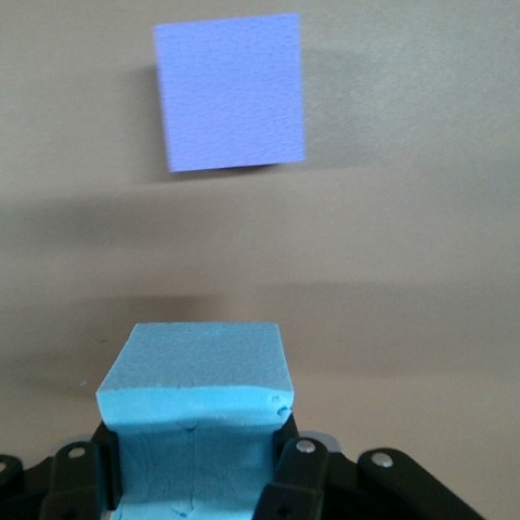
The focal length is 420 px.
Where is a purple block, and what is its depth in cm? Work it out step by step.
Pixel: (231, 93)
Opposite edges: (160, 99), (303, 87)
Apparent size = √((303 − 160)² + (99 − 87)²) = 144 px
Physical size ≈ 5.9 cm
Depth = focal length × physical size ÷ apparent size = 420 × 5.9 ÷ 144 = 17.2 cm
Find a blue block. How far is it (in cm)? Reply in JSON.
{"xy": [195, 375], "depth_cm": 12.9}
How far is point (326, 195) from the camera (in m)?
0.240
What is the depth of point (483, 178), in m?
0.236
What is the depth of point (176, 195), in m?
0.242
